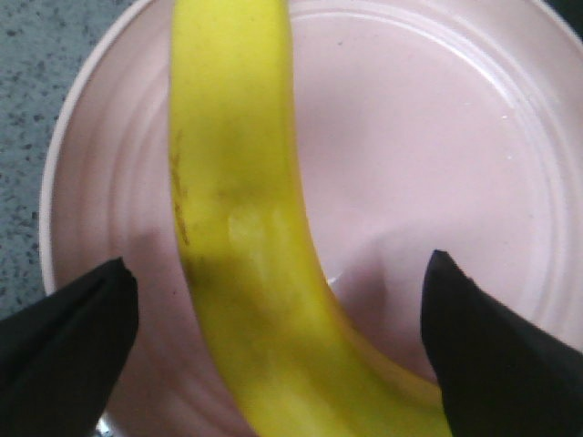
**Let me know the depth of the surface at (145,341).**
14.0 centimeters

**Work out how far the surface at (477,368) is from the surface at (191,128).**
8.8 centimeters

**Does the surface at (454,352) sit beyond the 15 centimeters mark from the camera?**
No

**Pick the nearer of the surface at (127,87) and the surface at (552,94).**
The surface at (127,87)

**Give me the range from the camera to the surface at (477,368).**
8.6 centimeters

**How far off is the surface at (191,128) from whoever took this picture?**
12.0 centimeters

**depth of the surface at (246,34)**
12.6 centimeters

